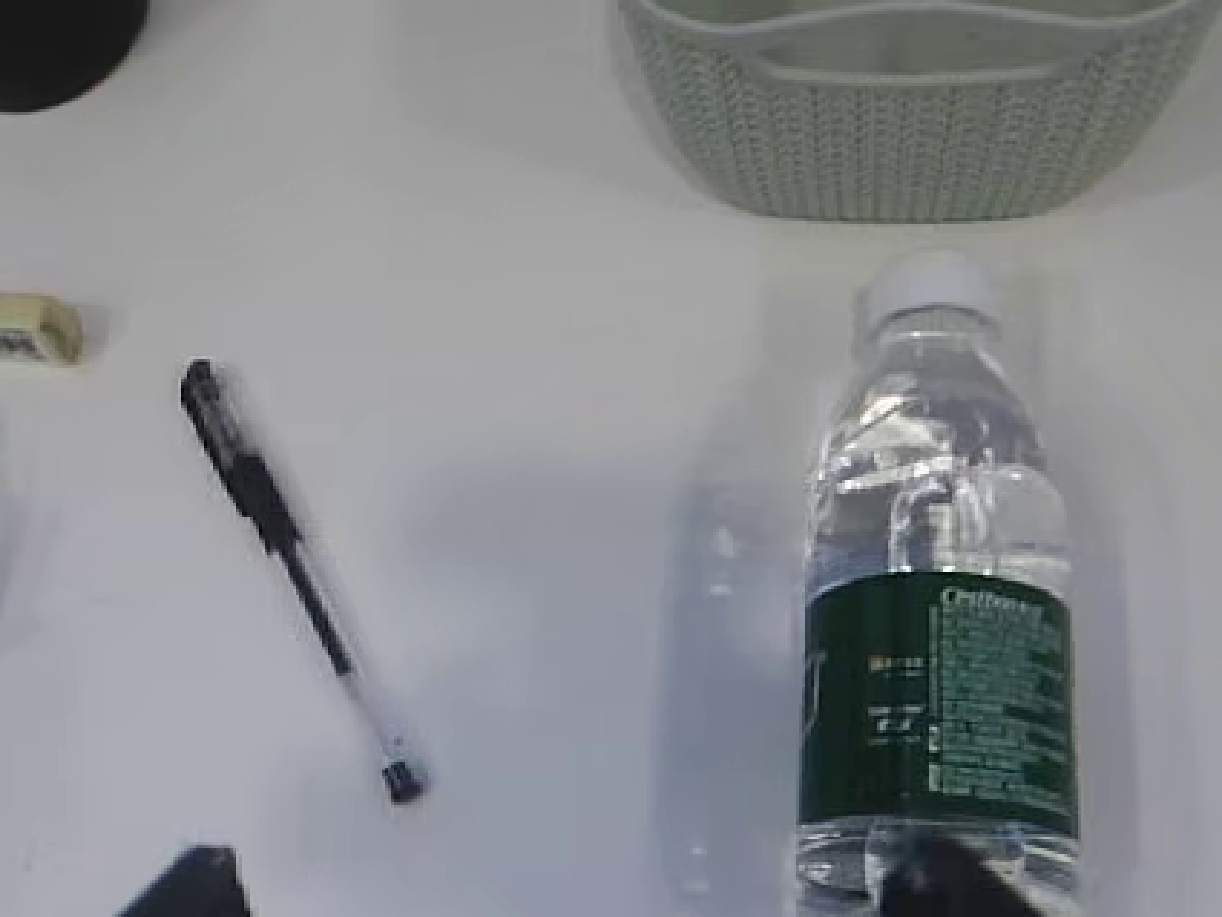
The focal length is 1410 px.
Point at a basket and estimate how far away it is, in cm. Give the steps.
Position in the image: (887, 87)
Edge pixels: (651, 86), (1177, 86)
Size in pixels = 1177 − 651 = 526 px
Actual size ≈ 12.8 cm
Distance from the camera = focal length × actual size / size in pixels = 1410 × 12.8 / 526 = 34.3 cm
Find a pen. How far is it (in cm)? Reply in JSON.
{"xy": [254, 490], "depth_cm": 40.5}
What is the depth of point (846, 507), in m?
0.331
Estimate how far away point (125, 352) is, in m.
0.438
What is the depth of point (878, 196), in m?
0.389
